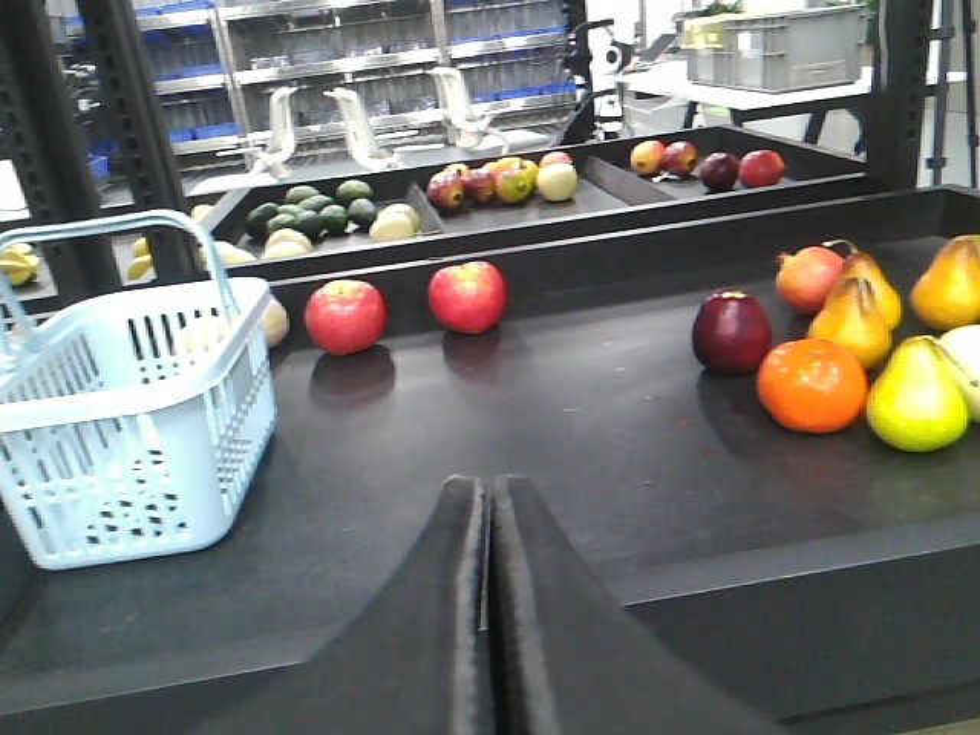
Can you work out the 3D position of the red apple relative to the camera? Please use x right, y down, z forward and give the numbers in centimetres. (-16.9, -4.1, 91.8)
